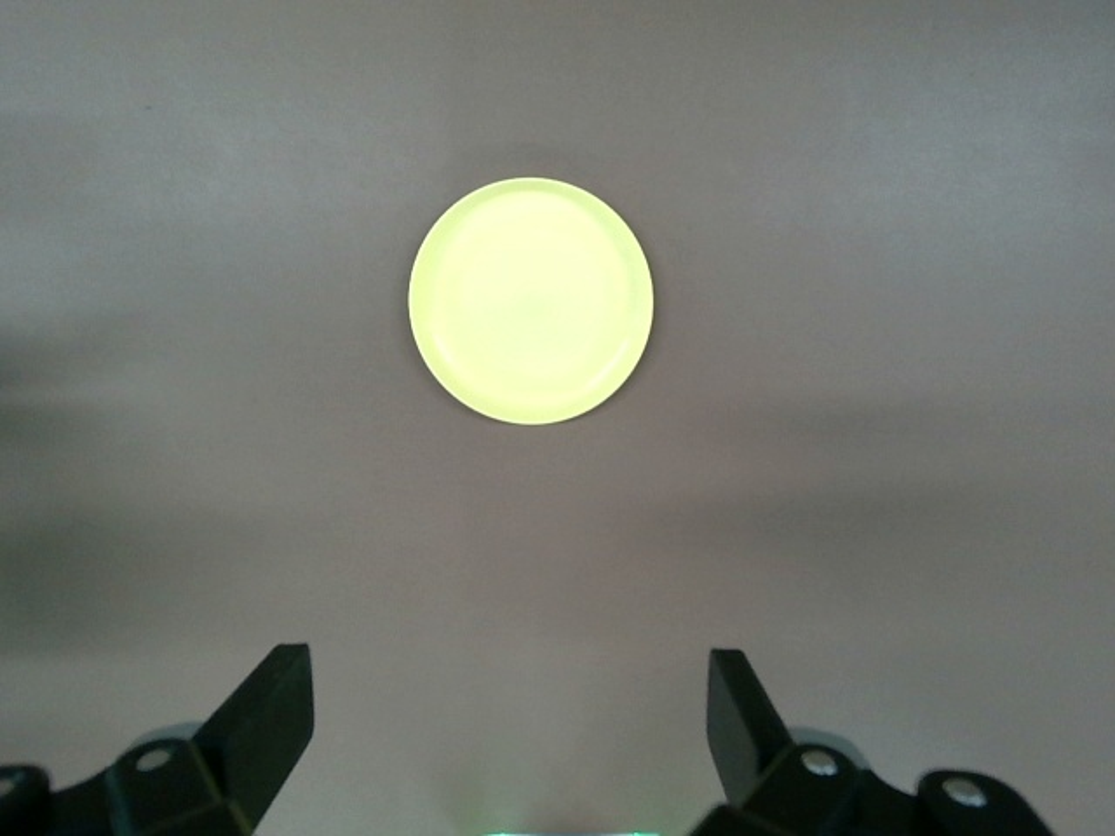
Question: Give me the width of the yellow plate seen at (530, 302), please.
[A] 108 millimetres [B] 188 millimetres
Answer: B

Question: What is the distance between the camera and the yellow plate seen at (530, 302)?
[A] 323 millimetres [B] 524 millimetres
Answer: B

